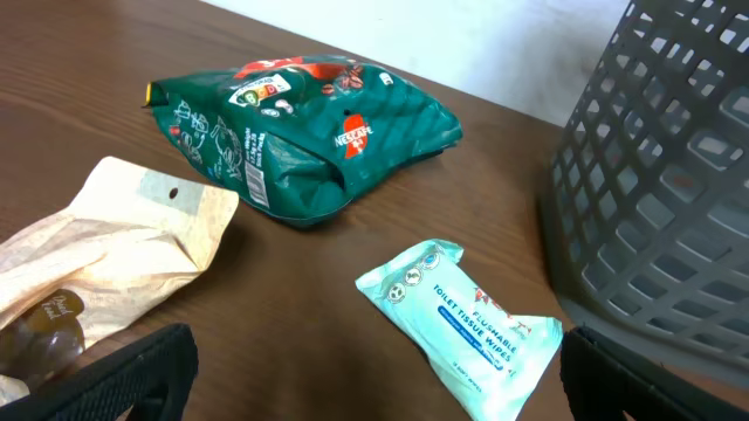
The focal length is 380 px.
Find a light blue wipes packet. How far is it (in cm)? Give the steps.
Location: (489, 349)
Opposite edges: (409, 249), (532, 388)
Size in the image = √((532 − 409)² + (388 − 249)²) = 186 px
Actual size ≈ 11.5 cm
Depth = focal length × actual size ÷ size in the image = 380 × 11.5 ÷ 186 = 23.5 cm
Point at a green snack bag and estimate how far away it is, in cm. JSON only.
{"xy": [297, 128], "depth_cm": 27.6}
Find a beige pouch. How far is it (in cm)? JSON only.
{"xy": [102, 259], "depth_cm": 19.2}
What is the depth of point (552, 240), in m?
0.352
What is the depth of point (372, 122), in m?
0.331
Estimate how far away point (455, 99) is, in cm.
56.4
